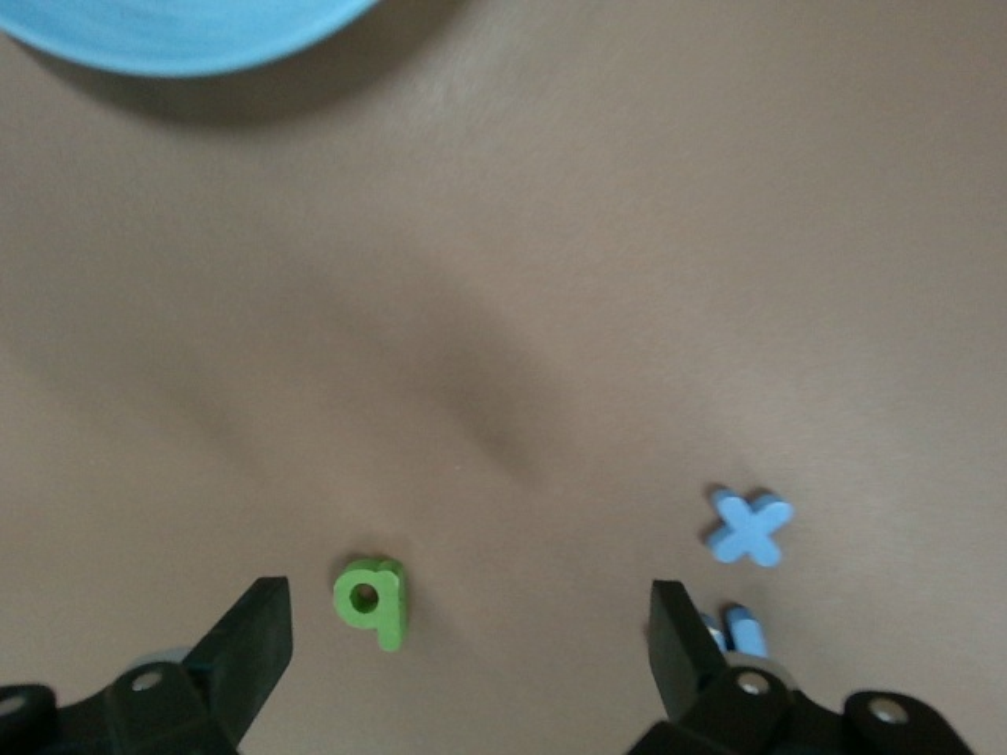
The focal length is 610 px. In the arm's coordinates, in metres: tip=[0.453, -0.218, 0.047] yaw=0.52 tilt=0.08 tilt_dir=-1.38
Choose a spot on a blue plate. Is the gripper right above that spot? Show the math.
Blue plate: pixel (148, 38)
Where the gripper would land: (483, 533)
Error right in the picture ≈ -0.092 m
Error up in the picture ≈ 0.161 m
Picture right, in the arm's axes = (cos(yaw), sin(yaw)) = (cos(0.52), sin(0.52)) = (0.868, 0.497)
Picture up, in the arm's axes = (-sin(yaw), cos(yaw)) = (-0.497, 0.868)
Move = error right × picture right + error up × picture up = -0.092 × (0.868, 0.497) + 0.161 × (-0.497, 0.868) = (-0.160, 0.094) m
Goal = tip + move = (0.453, -0.218) + (-0.160, 0.094) = (0.293, -0.124) m
Distance to move = √((-0.160)² + 0.094²) = 0.186 m
Lined up (within 0.02 m)? 0.186 ≥ 0.02, so no
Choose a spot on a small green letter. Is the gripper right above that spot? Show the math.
Small green letter: pixel (368, 598)
Where the gripper would land: (483, 533)
Error right in the picture ≈ -0.044 m
Error up in the picture ≈ -0.026 m
Picture right, in the arm's axes = (cos(yaw), sin(yaw)) = (cos(0.52), sin(0.52)) = (0.868, 0.497)
Picture up, in the arm's axes = (-sin(yaw), cos(yaw)) = (-0.497, 0.868)
Move = error right × picture right + error up × picture up = -0.044 × (0.868, 0.497) + (-0.026) × (-0.497, 0.868) = (-0.025, -0.044) m
Goal = tip + move = (0.453, -0.218) + (-0.025, -0.044) = (0.428, -0.262) m
Distance to move = √((-0.025)² + (-0.044)²) = 0.051 m
Lined up (within 0.02 m)? 0.051 ≥ 0.02, so no
